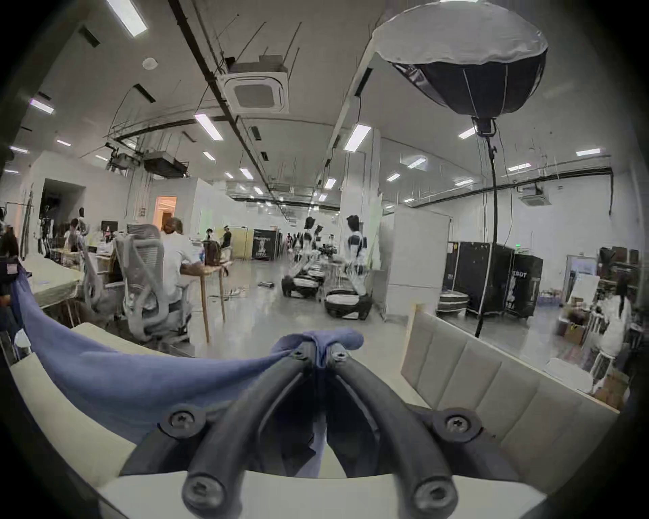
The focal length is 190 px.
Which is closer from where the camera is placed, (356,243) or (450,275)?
(356,243)

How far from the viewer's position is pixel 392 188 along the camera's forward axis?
21.324 ft

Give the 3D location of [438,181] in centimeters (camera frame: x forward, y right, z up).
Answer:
(640.0, 453.5, 309.9)

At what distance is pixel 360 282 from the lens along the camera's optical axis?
112.59 inches

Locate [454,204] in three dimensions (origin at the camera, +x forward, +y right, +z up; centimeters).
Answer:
(625.8, 510.2, 218.3)

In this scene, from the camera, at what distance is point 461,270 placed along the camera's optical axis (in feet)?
11.143

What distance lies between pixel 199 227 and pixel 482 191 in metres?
9.950

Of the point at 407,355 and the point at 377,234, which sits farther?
the point at 377,234

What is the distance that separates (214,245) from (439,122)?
20.198 feet

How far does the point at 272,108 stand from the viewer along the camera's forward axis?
8.007 ft

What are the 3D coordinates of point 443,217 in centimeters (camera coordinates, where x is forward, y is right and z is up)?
(263.4, 188.7, 66.6)

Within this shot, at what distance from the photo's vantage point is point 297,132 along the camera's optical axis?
5.511 m

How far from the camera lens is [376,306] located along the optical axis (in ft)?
10.867

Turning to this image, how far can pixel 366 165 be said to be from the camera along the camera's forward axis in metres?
5.468

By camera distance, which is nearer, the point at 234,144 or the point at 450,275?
the point at 450,275

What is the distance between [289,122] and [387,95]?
10.200ft

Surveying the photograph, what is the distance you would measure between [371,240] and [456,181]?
604.4cm

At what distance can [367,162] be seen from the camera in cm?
545.7

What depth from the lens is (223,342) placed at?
1590 millimetres

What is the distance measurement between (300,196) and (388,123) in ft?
14.622

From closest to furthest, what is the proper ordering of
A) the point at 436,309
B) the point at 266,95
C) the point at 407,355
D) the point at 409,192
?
the point at 407,355, the point at 266,95, the point at 436,309, the point at 409,192

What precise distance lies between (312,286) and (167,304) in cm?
265.2

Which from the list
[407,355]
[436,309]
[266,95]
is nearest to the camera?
[407,355]
